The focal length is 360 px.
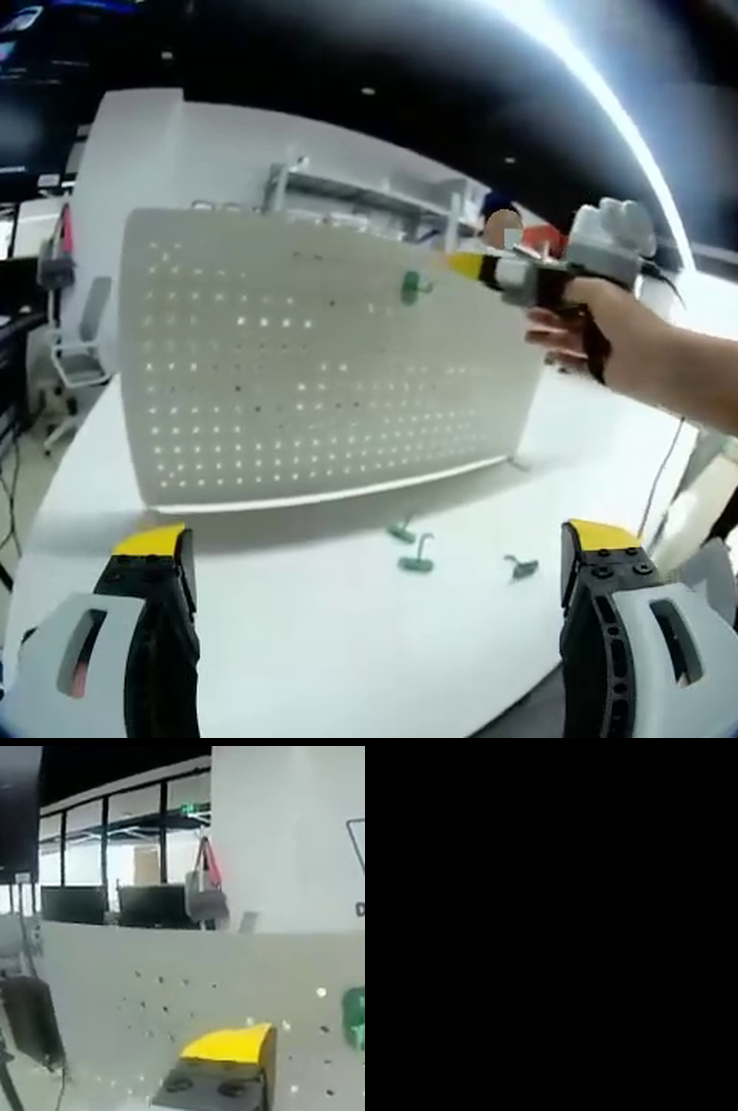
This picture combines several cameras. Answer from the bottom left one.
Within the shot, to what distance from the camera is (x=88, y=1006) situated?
358mm

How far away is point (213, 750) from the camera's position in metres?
2.874

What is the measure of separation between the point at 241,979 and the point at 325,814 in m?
2.645

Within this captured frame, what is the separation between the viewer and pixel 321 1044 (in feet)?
0.696

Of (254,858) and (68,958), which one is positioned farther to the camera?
(254,858)

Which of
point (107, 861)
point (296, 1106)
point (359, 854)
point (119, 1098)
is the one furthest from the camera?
point (107, 861)

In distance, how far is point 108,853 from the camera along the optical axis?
16.125 feet

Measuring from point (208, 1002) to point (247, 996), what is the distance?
0.109 ft

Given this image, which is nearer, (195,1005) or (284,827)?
(195,1005)

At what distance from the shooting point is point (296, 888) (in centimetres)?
259.6

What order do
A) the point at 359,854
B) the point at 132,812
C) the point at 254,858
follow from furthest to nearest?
the point at 132,812 → the point at 254,858 → the point at 359,854

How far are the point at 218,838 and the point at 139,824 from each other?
1.897 m

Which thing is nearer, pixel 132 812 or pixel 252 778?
pixel 252 778

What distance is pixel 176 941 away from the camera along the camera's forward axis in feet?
0.881

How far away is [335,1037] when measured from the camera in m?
0.206

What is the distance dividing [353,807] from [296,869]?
662 mm

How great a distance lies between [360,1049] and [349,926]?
2.565 metres

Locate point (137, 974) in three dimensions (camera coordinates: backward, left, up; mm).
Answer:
(-302, 40, -39)

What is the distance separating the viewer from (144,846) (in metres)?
4.470

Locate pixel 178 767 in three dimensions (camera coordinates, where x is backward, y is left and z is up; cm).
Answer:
(-395.5, 14.7, 184.5)

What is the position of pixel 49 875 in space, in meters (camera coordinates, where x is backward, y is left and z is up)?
(-5.652, 2.268, 0.730)

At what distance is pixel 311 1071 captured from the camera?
0.220 meters

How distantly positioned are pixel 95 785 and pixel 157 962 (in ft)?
16.705
